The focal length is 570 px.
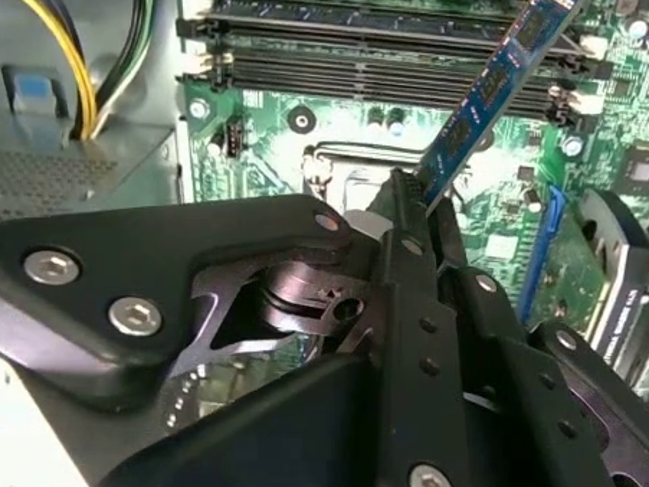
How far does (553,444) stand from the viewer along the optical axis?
3.08 inches

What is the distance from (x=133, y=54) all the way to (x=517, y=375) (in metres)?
0.198

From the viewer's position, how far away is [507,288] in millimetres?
273

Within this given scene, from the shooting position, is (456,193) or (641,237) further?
(456,193)

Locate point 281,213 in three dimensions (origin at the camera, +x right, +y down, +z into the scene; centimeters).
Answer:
(-0.8, -0.6, 11.2)

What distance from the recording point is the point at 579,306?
0.661 ft

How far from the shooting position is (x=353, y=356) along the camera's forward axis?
0.092m

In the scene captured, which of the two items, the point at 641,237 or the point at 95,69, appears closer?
the point at 641,237

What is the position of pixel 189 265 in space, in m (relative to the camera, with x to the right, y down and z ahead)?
(-0.020, 0.003, 0.088)

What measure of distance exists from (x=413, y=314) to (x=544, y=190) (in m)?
0.172

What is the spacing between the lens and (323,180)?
25.2 cm

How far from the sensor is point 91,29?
0.801 feet

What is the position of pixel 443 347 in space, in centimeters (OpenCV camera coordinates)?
(1.9, 1.7, 9.1)

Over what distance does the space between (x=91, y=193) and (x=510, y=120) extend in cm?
16.3

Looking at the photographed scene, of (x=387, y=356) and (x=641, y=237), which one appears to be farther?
(x=641, y=237)

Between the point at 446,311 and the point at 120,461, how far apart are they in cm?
5.8

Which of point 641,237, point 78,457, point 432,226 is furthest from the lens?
point 641,237

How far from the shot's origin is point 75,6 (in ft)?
0.789

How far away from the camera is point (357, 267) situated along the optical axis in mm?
120

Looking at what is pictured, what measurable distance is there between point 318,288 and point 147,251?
3.8 centimetres

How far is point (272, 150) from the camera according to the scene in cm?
25.2

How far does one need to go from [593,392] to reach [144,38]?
203 mm

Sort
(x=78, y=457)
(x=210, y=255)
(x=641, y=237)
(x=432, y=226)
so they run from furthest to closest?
(x=641, y=237) > (x=432, y=226) > (x=210, y=255) > (x=78, y=457)
